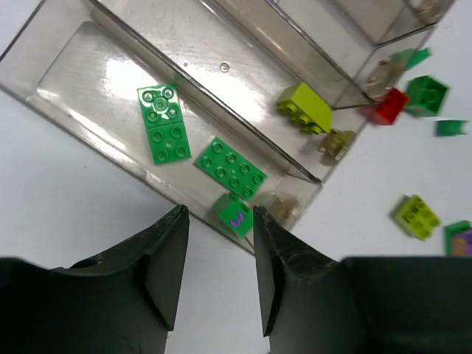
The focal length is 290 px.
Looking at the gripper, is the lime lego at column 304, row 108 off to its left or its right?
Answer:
right
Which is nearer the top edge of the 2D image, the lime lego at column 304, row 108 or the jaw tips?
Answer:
the lime lego at column 304, row 108
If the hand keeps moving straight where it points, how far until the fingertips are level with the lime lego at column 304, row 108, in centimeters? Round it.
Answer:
12 cm
